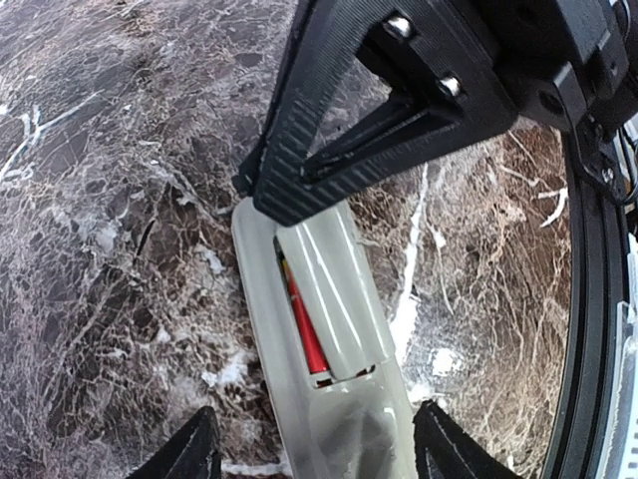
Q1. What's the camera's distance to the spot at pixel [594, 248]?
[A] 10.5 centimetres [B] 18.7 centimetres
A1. B

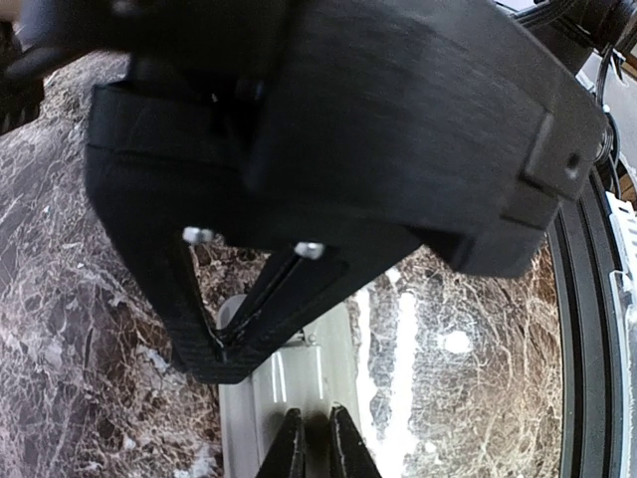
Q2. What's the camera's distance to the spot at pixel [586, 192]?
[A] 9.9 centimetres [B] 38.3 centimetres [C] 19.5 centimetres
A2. C

